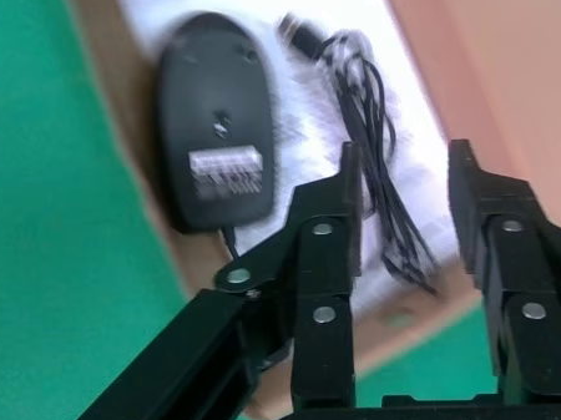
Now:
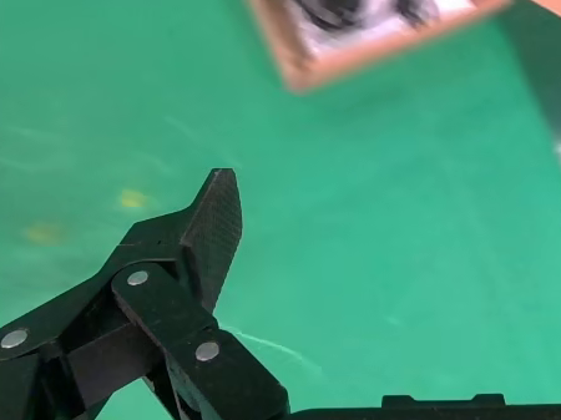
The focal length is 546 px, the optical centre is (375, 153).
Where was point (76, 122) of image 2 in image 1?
out of view
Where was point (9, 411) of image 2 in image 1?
on the gripper
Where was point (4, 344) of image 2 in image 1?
on the gripper
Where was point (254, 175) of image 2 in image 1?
out of view
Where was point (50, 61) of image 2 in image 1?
out of view
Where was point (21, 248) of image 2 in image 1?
out of view
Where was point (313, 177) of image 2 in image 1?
out of view
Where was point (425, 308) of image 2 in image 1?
out of view
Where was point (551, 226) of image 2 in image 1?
out of view
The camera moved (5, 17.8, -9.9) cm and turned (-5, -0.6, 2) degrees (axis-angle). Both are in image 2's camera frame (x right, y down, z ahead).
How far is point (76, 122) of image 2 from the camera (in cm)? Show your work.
In image 1: out of view, so can't triangulate
Depth ≈ 34.7 cm
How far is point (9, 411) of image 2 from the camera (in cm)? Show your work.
In image 1: it moves with the camera, so can't triangulate
Depth ≈ 7.2 cm
